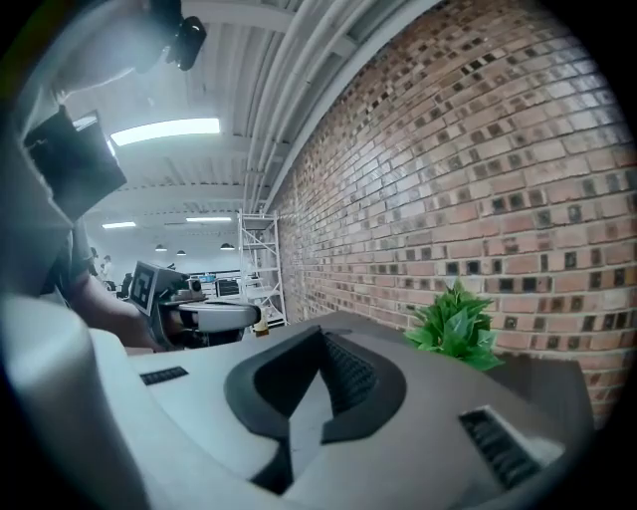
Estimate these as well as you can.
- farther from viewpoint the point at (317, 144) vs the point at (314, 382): point at (317, 144)
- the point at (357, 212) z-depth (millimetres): 838
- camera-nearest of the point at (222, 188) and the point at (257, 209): point at (222, 188)
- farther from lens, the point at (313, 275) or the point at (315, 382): point at (313, 275)
